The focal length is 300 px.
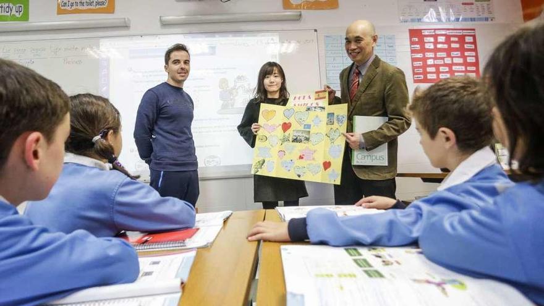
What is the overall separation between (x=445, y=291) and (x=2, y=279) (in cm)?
65

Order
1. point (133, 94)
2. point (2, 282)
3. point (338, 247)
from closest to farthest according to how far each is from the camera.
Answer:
point (2, 282) → point (338, 247) → point (133, 94)

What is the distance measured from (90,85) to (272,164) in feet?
6.31

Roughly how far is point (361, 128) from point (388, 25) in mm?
1495

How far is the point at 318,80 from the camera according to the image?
276 cm

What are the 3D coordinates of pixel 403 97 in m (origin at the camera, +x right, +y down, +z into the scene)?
(0.84, -0.35, 1.89)

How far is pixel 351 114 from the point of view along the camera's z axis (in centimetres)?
201

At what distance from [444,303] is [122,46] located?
303 cm

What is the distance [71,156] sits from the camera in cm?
86

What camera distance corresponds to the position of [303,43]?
2748mm

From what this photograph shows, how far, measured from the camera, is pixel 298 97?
2094 millimetres

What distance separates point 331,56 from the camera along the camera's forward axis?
276 cm

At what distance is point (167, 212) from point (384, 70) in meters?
1.64

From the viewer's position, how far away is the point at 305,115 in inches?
79.9

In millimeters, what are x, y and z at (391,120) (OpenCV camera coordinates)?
(755, -204, 1881)

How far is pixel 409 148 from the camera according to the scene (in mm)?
2803

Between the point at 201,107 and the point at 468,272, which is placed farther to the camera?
the point at 201,107

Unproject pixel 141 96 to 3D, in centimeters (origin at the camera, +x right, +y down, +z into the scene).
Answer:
(-119, -52, 270)

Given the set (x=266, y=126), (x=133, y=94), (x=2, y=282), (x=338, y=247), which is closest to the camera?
(x=2, y=282)

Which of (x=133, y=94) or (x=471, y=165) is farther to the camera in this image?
(x=133, y=94)

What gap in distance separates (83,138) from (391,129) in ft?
5.30

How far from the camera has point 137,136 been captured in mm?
2059

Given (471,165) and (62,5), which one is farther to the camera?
(62,5)
